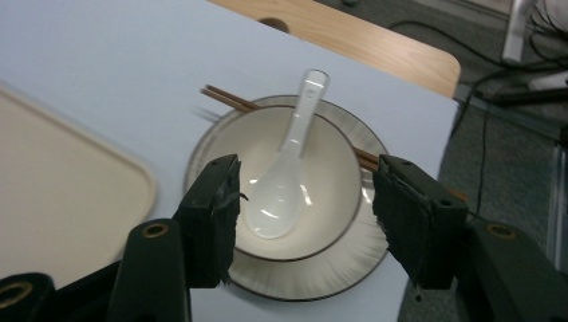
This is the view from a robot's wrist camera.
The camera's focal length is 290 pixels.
Question: In this picture, how far from the camera is the surface at (x=472, y=95)? Answer in cm. Reply in plain English.
Answer: Looks like 115 cm.

Question: Distance, the surface at (x=496, y=175) to the surface at (x=161, y=124)? Answer in cm. Reply in plain English.
Answer: About 113 cm.

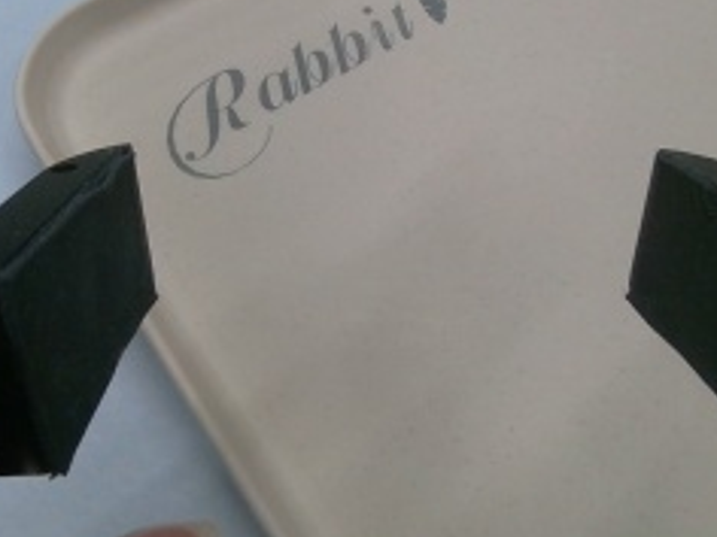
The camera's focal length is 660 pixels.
Question: In this picture, how far from the camera is the surface at (x=563, y=80)? Answer in cm. Reply in plain English.
Answer: Looks like 20 cm.

Question: Distance, the surface at (x=408, y=50) to the surface at (x=545, y=332)? Answer in cm. Reply in plain English.
Answer: About 10 cm.

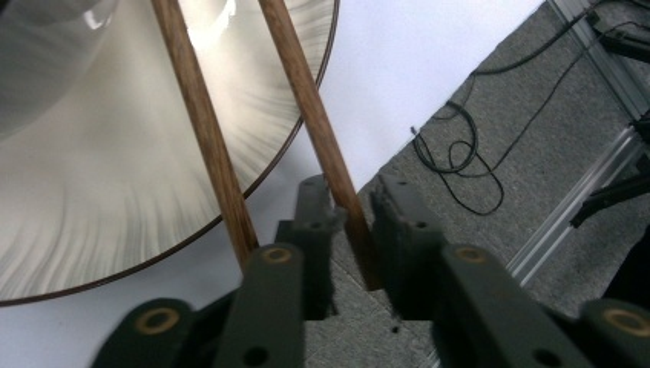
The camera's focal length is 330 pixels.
Question: In this picture, how far from the camera is the surface at (x=544, y=253)? Answer in cm. Reply in plain English.
Answer: Looks like 93 cm.

Question: Distance, the surface at (x=488, y=272) to the surface at (x=69, y=206)? Answer in cm. Reply in plain English.
Answer: About 12 cm.

